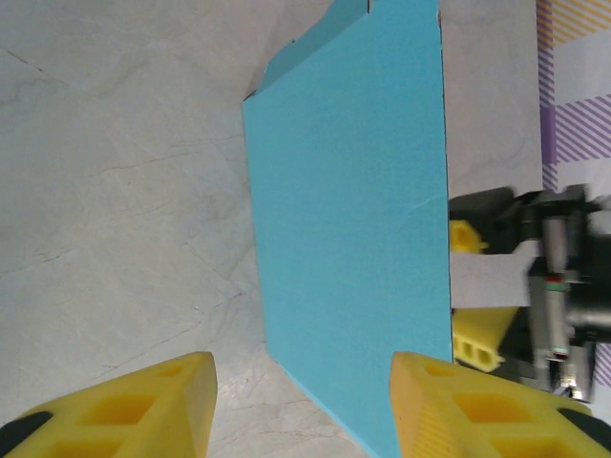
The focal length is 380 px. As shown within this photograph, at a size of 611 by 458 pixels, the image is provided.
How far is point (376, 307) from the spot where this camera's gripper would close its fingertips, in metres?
0.083

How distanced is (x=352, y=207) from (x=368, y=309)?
4.8 cm

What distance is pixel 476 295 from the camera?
1.503ft

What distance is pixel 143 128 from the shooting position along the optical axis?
0.246 meters

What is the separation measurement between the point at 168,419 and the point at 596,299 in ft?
0.634

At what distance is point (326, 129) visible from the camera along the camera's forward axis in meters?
0.186

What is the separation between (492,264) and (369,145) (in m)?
0.389

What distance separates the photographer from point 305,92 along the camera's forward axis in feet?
0.650

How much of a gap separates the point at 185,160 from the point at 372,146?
0.498 feet

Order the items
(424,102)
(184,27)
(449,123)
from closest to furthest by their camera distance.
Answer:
1. (424,102)
2. (184,27)
3. (449,123)

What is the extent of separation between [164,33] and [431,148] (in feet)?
0.686

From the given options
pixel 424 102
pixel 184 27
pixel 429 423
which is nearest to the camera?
pixel 429 423

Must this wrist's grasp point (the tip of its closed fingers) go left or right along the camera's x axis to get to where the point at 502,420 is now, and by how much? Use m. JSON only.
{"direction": "right", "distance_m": 0.037}

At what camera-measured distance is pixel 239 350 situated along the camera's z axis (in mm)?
289

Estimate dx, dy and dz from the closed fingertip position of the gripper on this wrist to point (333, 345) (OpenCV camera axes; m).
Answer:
(0.018, 0.029, 0.114)

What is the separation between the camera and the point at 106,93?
23.3 centimetres

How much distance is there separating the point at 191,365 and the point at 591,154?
667 millimetres

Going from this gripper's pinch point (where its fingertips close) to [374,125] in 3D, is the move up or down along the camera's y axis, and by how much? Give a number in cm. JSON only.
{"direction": "up", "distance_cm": 7.9}

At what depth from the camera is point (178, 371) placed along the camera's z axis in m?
0.079

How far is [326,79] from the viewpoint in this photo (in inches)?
7.08

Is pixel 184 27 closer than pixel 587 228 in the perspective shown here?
No

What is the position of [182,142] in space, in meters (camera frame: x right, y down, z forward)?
(-0.082, -0.061, 0.260)

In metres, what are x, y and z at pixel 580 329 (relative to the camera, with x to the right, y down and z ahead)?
(0.137, 0.048, 0.180)

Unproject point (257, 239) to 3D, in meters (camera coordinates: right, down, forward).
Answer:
(-0.033, 0.007, 0.289)

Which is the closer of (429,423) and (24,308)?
(429,423)

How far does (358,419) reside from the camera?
7.59 inches
